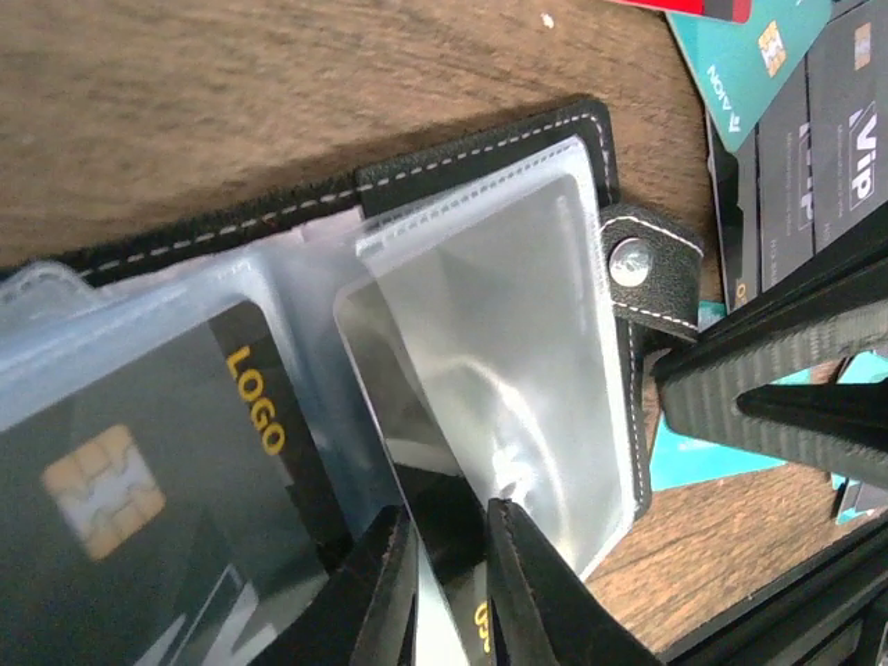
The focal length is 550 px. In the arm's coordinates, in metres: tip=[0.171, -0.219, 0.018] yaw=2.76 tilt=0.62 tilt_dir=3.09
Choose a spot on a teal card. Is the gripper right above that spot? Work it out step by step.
Teal card: at (741, 63)
Spot straight below the gripper: (453, 535)
Offset right in the picture ≈ 0.089 m
Offset up in the picture ≈ 0.089 m
Picture right, in the arm's axes = (cos(yaw), sin(yaw)) = (cos(2.76), sin(2.76)) = (-0.928, 0.372)
Picture up, in the arm's axes = (-sin(yaw), cos(yaw)) = (-0.372, -0.928)
Move = offset right × picture right + offset up × picture up = 0.089 × (-0.928, 0.372) + 0.089 × (-0.372, -0.928) = (-0.116, -0.049) m
Goal = tip + move = (0.171, -0.219) + (-0.116, -0.049) = (0.055, -0.268) m
Length of the move = √((-0.116)² + (-0.049)²) = 0.126 m
Lined up (within 0.02 m)? 0.126 ≥ 0.02, so no
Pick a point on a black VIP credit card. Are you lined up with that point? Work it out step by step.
Black VIP credit card: at (158, 540)
Spot straight below the gripper: (453, 535)
Offset right in the picture ≈ -0.044 m
Offset up in the picture ≈ 0.019 m
Picture right, in the arm's axes = (cos(yaw), sin(yaw)) = (cos(2.76), sin(2.76)) = (-0.928, 0.372)
Picture up, in the arm's axes = (-sin(yaw), cos(yaw)) = (-0.372, -0.928)
Move = offset right × picture right + offset up × picture up = -0.044 × (-0.928, 0.372) + 0.019 × (-0.372, -0.928) = (0.034, -0.034) m
Goal = tip + move = (0.171, -0.219) + (0.034, -0.034) = (0.205, -0.253) m
Length of the move = √(0.034² + (-0.034)²) = 0.048 m
Lined up (within 0.02 m)? 0.048 ≥ 0.02, so no
